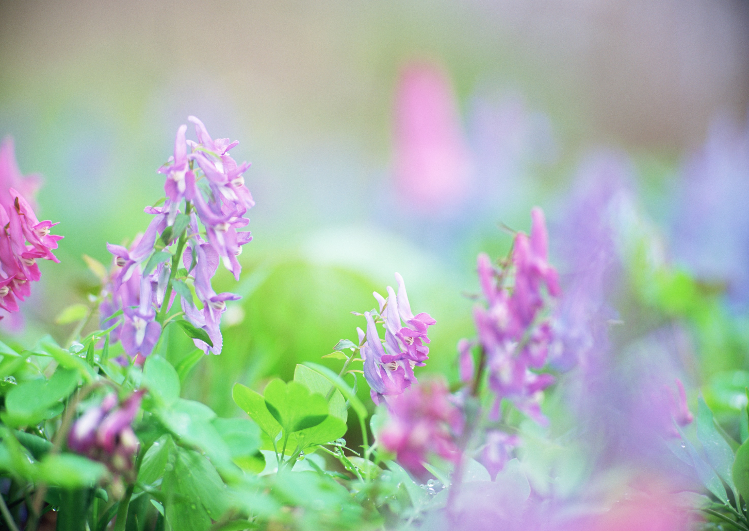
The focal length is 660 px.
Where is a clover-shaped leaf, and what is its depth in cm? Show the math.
Pixel: (294, 405)
Endpoints: (264, 392), (325, 418)
Size in the image = sqrt((325 - 264)^2 + (418 - 392)^2) = 66 px
True size ≈ 1.7 cm
Distance = focal length * true size / size in the image = 660 * 1.7 / 66 = 17.0 cm
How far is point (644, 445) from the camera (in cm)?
22.6
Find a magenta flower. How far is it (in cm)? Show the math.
Pixel: (515, 321)
Endpoints: (496, 417), (535, 208)
Size in the image = sqrt((535 - 496)^2 + (417 - 208)^2) = 213 px
True size ≈ 4.9 cm
Distance = focal length * true size / size in the image = 660 * 4.9 / 213 = 15.2 cm
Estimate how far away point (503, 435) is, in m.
0.153
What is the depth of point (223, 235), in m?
0.177
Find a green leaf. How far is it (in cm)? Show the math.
Pixel: (714, 443)
Endpoints: (697, 399), (732, 487)
Size in the image = sqrt((732 - 697)^2 + (487 - 399)^2) = 95 px
True size ≈ 2.9 cm
Distance = focal length * true size / size in the image = 660 * 2.9 / 95 = 20.1 cm
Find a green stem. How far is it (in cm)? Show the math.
Pixel: (174, 270)
Endpoints: (160, 322), (189, 201)
Size in the image = sqrt((189 - 160)^2 + (322 - 201)^2) = 124 px
True size ≈ 3.3 cm
Distance = focal length * true size / size in the image = 660 * 3.3 / 124 = 17.6 cm
